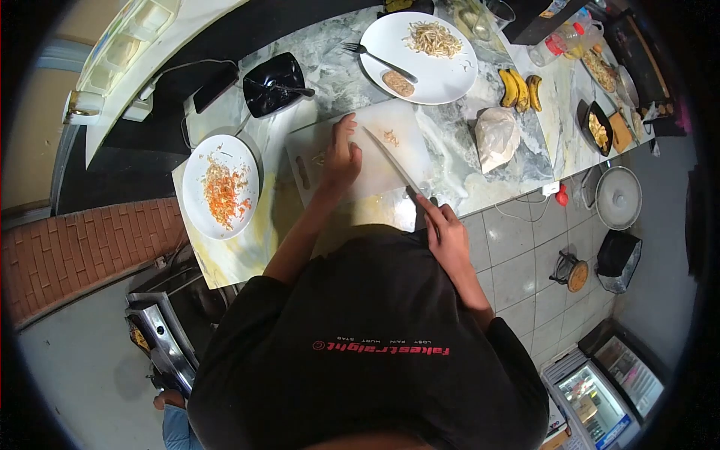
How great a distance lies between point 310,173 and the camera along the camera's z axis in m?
0.49

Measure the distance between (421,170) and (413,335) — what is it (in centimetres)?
34.9

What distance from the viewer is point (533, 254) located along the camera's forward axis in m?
1.33

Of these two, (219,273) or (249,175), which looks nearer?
(249,175)

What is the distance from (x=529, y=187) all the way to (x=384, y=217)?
383mm

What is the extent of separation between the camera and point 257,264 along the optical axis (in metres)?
0.56

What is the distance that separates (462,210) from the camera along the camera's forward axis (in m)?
0.48

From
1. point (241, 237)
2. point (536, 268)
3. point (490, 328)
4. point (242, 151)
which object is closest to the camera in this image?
point (490, 328)

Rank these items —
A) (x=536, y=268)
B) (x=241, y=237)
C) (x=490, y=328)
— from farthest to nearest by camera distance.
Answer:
(x=536, y=268), (x=241, y=237), (x=490, y=328)

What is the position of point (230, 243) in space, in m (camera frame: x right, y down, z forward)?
(-0.328, 0.051, 0.558)

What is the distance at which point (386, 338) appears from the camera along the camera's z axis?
0.22 meters

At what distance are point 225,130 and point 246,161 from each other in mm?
121

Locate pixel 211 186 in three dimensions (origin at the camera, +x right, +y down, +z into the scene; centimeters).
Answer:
(-36.4, -9.7, 50.7)

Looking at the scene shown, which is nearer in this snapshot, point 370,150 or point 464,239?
point 464,239

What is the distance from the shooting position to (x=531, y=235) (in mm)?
1309

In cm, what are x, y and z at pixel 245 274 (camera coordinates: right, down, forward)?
(-29.3, 13.5, 57.2)

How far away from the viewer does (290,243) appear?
1.373 ft

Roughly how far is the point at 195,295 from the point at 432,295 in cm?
184.7

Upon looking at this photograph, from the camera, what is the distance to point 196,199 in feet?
1.77

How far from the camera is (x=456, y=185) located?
1.546 feet

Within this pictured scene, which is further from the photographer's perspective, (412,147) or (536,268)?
(536,268)

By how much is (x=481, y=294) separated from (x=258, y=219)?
1.712 ft

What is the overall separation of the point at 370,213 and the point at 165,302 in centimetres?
113.9
